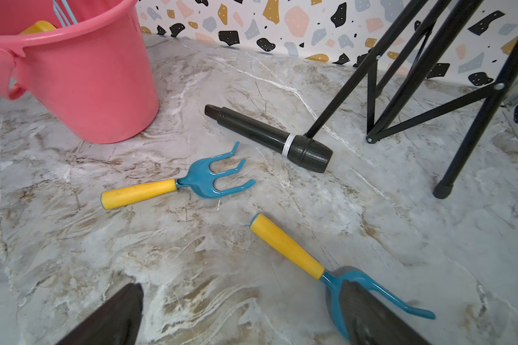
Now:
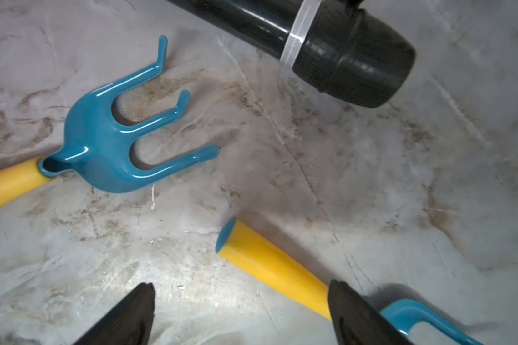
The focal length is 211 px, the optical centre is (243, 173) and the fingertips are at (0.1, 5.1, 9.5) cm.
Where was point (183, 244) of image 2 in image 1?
[230, 229]
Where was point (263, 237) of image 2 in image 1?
[274, 224]
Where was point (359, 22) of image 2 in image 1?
[309, 140]
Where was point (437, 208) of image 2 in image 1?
[368, 226]
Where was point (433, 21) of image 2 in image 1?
[347, 149]
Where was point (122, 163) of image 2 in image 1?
[209, 187]
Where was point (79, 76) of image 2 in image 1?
[196, 154]
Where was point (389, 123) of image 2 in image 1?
[334, 184]
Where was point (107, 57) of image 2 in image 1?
[209, 149]
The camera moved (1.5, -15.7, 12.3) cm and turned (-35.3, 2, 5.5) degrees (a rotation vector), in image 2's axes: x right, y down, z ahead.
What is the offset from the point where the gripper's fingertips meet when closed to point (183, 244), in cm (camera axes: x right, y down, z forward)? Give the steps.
Same point in image 1: (230, 229)
Lens distortion: small
Corrected for the turn = (230, 229) rotated by (35.3, -2, -5.5) degrees = (221, 96)
Disparity in y = 96 - 244 = -148 px
Pixels from centre = 96 - 173 = -77 px
Depth = (focal length * move down - pixels from centre * move ahead) / disparity = (211 * (-15.7) - (-77) * 12.3) / (-148) = (-3312.7 - (-947.1)) / (-148) = -2365.6 / (-148) = 16.0 cm
Right of the camera: about -4.5 cm
Down from the camera: about 5.1 cm
Offset = (right, down, depth) - fingertips = (-4.5, 5.1, 16.0) - (0.1, 5.1, 9.5) = (-4.6, 0.0, 6.5) cm
Between the fingers? no
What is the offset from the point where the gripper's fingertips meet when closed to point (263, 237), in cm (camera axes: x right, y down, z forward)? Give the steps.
Same point in image 1: (274, 224)
Lens distortion: small
Corrected for the turn = (274, 224) rotated by (35.3, -2, -5.5) degrees = (266, 86)
Disparity in y = 86 - 237 = -151 px
Pixels from centre = 86 - 173 = -87 px
Depth = (focal length * move down - pixels from centre * move ahead) / disparity = (211 * (-15.7) - (-87) * 12.3) / (-151) = (-3312.7 - (-1070.1)) / (-151) = -2242.6 / (-151) = 14.9 cm
Right of the camera: about 1.4 cm
Down from the camera: about 4.2 cm
Offset = (right, down, depth) - fingertips = (1.4, 4.2, 14.9) - (0.1, 5.1, 9.5) = (1.3, -0.9, 5.4) cm
Between the fingers? no
